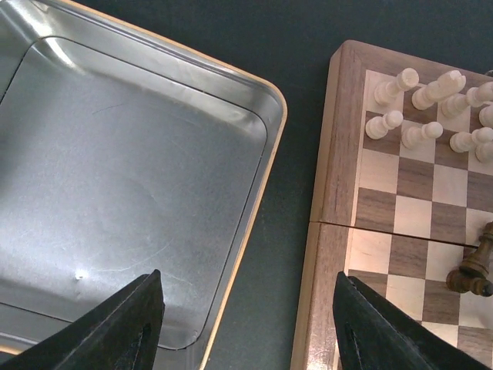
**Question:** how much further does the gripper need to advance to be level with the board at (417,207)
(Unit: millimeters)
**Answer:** 126

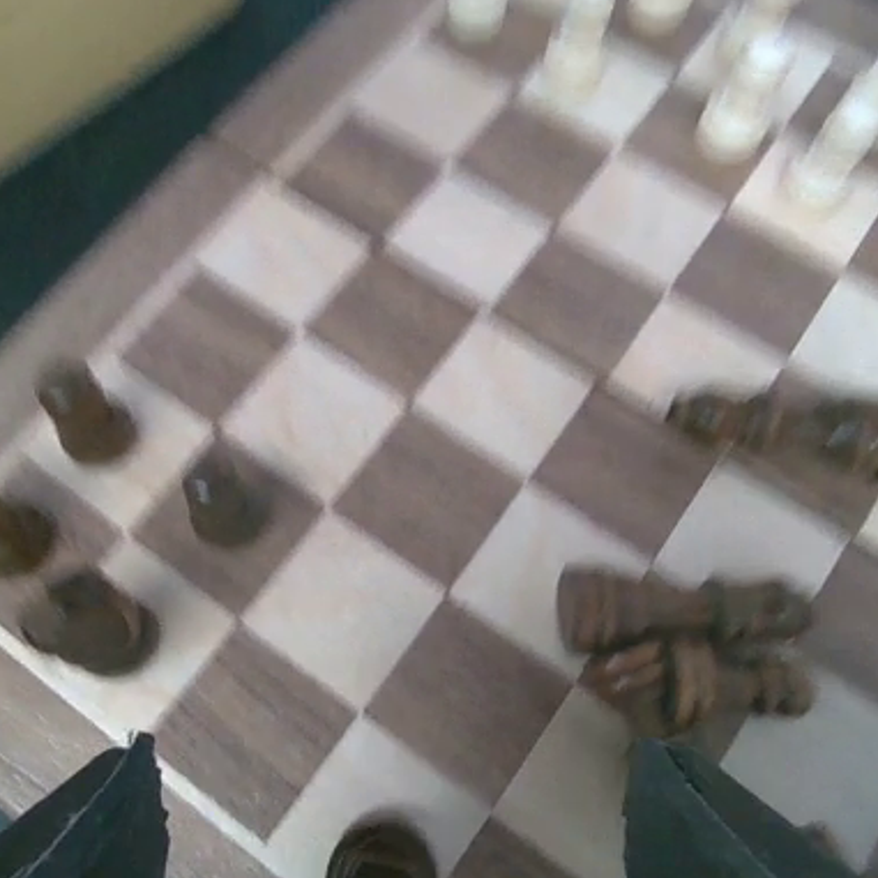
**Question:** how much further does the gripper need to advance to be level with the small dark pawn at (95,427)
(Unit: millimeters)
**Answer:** 96

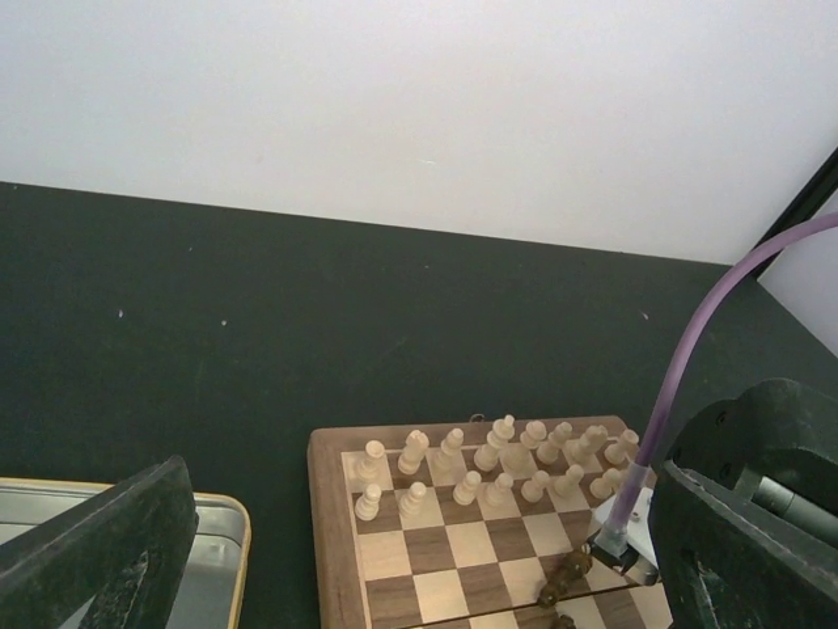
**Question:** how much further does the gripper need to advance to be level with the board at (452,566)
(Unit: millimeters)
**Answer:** 158

